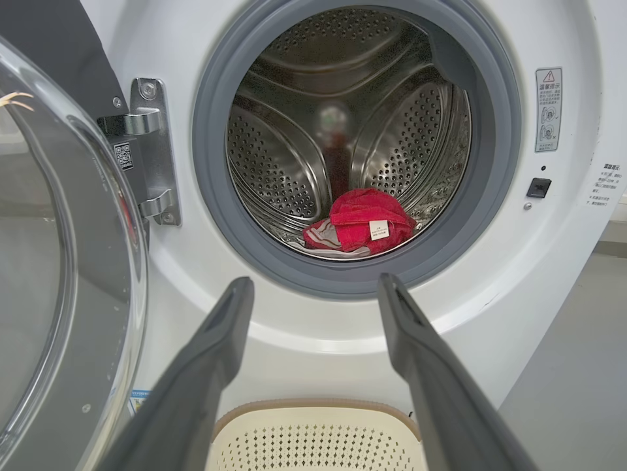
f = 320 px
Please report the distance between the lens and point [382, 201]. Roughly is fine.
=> Point [382, 201] sits about 445 millimeters away.
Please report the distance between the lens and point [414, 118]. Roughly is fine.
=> Point [414, 118] sits about 570 millimeters away.
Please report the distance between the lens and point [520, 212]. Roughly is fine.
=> Point [520, 212] sits about 333 millimeters away.
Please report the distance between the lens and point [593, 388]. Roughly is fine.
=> Point [593, 388] sits about 619 millimeters away.
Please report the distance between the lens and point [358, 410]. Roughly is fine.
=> Point [358, 410] sits about 428 millimeters away.
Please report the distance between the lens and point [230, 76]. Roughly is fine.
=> Point [230, 76] sits about 254 millimeters away.
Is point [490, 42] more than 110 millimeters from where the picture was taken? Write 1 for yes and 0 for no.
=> 1
